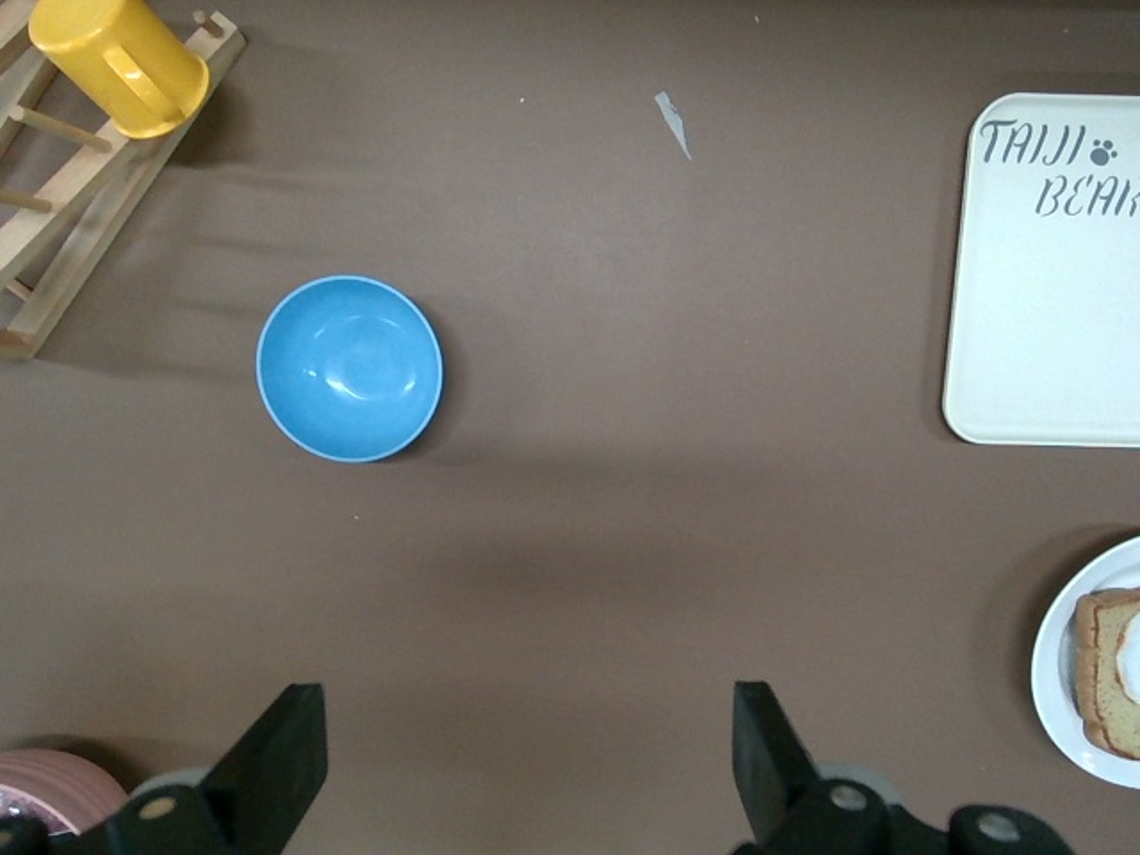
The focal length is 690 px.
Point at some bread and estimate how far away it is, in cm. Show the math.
Pixel: (1110, 711)
Edge pixels: (1107, 590), (1107, 750)
Apparent size = 750 − 590 = 160 px
Real size ≈ 12.6 cm
Depth = focal length × real size / apparent size = 690 × 12.6 / 160 = 54.3 cm
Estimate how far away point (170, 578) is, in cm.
57.2
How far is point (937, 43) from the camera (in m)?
0.512
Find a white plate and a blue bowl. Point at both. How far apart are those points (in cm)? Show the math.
White plate: pixel (1042, 357), depth ≈ 54.2 cm
Blue bowl: pixel (350, 364), depth ≈ 53.4 cm
Difference in the image plane ≈ 54.5 cm
Depth difference = 54.2 − 53.4 = 0.8 cm
Straight-line distance = √(difference in the image plane² + depth difference²) = √(54.5² + 0.8²) = 54.5 cm
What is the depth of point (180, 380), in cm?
54.9
